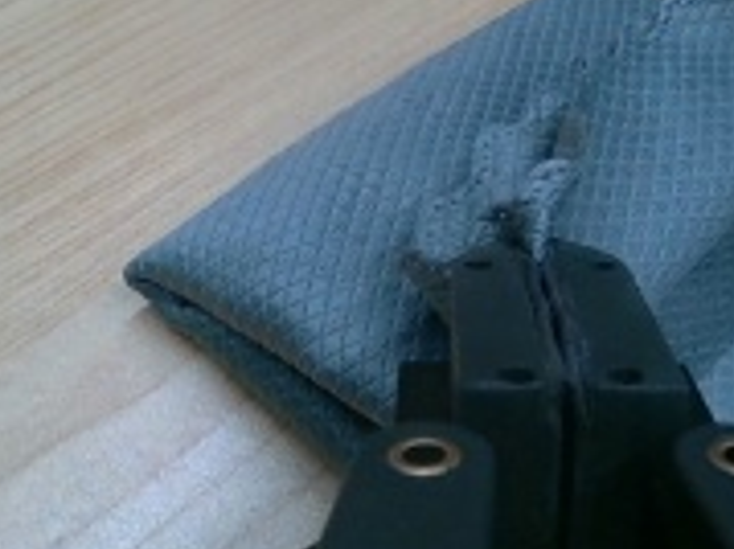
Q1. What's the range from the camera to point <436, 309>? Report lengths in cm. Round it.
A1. 12 centimetres

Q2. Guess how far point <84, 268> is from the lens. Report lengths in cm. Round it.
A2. 15 centimetres

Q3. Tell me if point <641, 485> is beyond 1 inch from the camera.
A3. Yes

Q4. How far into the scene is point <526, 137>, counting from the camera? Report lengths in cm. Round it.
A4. 12 centimetres

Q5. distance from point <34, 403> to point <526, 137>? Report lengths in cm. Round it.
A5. 8 centimetres

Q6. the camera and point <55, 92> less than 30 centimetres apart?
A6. Yes

